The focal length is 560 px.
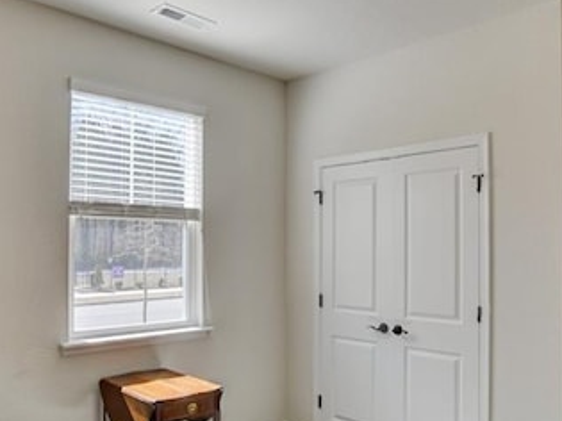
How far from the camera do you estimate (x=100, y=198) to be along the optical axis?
330cm

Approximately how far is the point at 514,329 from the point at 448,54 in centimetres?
166

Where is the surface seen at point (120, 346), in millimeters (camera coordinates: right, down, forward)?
(-937, 795, 3297)

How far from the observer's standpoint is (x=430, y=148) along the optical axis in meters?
3.49

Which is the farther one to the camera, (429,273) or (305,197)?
(305,197)

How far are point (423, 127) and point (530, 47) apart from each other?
0.77 meters

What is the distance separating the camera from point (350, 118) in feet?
13.0

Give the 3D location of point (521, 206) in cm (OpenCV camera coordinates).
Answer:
(133, -3, 308)

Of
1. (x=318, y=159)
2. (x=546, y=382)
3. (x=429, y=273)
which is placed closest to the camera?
(x=546, y=382)

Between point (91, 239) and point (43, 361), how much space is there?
27.6 inches

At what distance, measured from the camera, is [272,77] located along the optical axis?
4.28 meters

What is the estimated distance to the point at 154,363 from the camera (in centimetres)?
350

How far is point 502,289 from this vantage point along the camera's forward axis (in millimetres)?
3150

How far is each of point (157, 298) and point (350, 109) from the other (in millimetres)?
1848

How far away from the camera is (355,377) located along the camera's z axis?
389 centimetres

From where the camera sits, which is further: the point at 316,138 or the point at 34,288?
the point at 316,138

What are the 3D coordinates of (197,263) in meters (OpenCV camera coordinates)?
(-0.56, 0.35, 3.78)

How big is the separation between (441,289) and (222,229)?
1.51 m

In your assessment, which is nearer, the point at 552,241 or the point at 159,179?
the point at 552,241

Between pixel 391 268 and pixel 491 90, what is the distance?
1273mm

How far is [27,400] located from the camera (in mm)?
2955

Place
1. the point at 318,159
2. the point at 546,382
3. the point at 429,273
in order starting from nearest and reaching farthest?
the point at 546,382 → the point at 429,273 → the point at 318,159

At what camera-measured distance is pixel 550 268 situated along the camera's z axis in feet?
9.73
